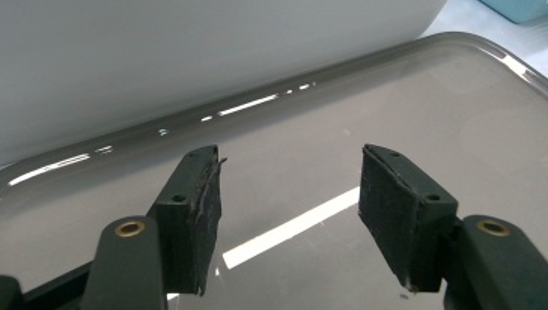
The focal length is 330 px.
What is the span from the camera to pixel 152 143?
0.494 ft

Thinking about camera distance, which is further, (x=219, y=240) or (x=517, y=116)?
(x=517, y=116)

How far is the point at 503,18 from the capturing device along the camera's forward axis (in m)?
0.260

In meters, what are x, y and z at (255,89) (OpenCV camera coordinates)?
(-0.010, -0.035, 0.173)

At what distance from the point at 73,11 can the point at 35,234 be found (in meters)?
0.084

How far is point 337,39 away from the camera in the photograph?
0.574 feet

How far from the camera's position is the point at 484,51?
0.228 metres

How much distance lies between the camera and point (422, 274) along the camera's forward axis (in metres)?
0.067

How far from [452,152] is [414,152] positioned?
21 mm

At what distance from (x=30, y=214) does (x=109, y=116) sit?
0.161ft

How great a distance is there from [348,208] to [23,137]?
137 mm

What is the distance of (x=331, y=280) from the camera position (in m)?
0.127

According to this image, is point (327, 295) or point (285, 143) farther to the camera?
point (285, 143)

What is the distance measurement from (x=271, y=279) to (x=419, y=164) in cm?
9.4

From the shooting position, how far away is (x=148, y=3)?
0.105m

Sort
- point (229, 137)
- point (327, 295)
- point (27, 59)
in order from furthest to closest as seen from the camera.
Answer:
1. point (229, 137)
2. point (327, 295)
3. point (27, 59)

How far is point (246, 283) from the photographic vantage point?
0.122 m

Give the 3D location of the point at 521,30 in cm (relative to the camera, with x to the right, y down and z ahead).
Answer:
(18.6, -9.4, 25.3)

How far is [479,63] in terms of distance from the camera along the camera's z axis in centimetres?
21.9

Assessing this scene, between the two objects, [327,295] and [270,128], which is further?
[270,128]

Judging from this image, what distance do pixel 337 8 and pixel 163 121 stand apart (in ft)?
0.324

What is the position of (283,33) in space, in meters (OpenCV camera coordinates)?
(0.004, -0.056, 0.150)

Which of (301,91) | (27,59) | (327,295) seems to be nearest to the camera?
(27,59)
